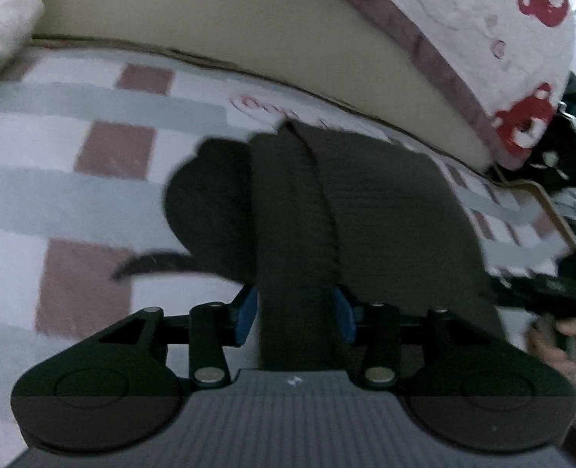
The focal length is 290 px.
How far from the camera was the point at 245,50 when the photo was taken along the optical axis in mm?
351

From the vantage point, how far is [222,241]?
20.9cm

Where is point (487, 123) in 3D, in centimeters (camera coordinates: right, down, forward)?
(45.5, -25.3, 50.1)

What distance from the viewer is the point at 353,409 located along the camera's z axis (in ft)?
0.17

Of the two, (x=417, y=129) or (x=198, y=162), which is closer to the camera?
(x=198, y=162)

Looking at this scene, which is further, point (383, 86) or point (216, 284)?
point (383, 86)

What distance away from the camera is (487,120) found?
0.49m

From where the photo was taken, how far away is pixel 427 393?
0.170 feet

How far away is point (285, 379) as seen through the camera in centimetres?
6.1

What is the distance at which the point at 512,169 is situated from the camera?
0.61 meters

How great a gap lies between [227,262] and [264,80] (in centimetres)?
30.9

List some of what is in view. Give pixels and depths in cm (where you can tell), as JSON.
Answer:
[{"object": "folded dark garment", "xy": [367, 217]}, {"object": "checked bedspread", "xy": [95, 166], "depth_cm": 18.9}]

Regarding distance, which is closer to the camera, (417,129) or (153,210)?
(153,210)

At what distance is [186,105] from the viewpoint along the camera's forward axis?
0.28 m

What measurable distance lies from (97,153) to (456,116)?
630 millimetres

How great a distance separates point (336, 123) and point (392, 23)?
7.58 inches

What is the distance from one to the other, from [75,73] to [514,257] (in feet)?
2.79

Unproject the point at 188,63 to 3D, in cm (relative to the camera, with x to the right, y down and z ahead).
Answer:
(-13.8, -23.3, 32.6)
